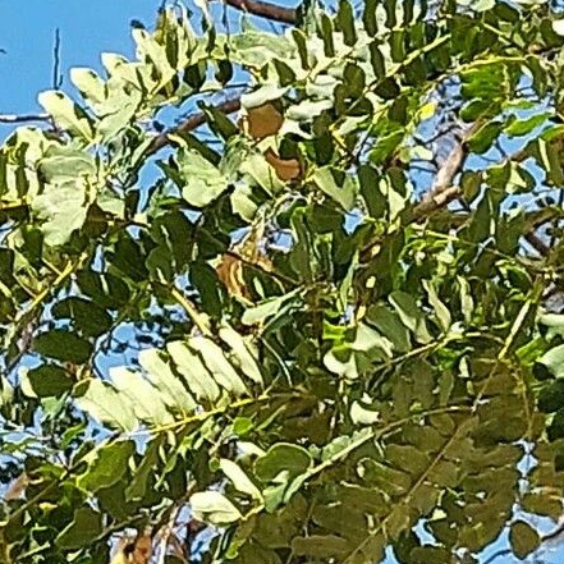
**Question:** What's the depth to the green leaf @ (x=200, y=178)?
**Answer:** Approx. 6.4 feet

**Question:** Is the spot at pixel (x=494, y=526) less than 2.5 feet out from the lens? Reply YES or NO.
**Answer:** NO

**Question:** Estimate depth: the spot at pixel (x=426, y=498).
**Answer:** Approx. 6.0 feet

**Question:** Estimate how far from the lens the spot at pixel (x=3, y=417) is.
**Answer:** Approx. 6.7 feet

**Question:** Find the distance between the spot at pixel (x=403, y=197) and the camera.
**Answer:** Approx. 6.2 feet

